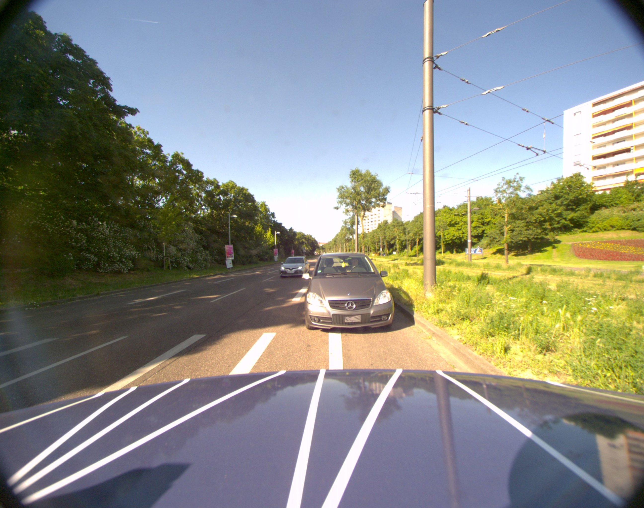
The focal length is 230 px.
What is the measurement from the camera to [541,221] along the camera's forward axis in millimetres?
32677

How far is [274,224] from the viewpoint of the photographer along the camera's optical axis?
5742 cm

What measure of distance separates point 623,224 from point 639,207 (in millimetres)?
3811

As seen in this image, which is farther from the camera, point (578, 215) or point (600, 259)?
point (578, 215)

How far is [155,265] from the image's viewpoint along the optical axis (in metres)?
19.5

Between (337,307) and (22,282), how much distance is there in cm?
1554

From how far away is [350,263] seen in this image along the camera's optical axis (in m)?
5.76

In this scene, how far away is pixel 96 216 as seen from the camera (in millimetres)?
16063

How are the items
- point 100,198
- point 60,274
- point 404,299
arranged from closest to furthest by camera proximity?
point 404,299, point 100,198, point 60,274

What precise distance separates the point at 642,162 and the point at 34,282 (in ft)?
329

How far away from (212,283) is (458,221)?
5004 cm

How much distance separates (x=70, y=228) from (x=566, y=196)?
186ft

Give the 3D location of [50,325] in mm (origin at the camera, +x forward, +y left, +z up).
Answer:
(6146, 7428, -1872)

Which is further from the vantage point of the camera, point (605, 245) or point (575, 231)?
point (575, 231)

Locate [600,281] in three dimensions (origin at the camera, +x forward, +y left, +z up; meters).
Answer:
(11.06, -13.54, -1.24)

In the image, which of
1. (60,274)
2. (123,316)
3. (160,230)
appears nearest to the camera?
(123,316)

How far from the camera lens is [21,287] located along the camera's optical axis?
33.1 ft

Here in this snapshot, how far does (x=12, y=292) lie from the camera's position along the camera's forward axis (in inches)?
375

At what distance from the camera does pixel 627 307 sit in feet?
19.3

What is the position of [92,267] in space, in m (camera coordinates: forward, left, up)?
(13.62, 13.92, -0.63)

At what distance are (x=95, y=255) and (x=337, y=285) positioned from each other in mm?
17294

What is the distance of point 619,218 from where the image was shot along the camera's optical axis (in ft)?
107
